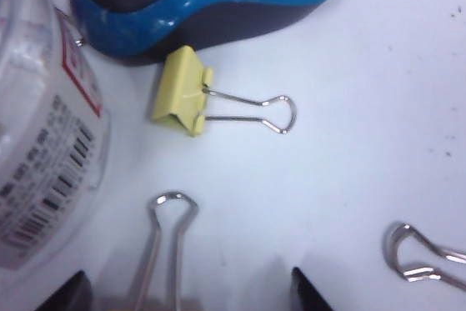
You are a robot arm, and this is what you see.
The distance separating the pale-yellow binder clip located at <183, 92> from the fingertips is 56mm.
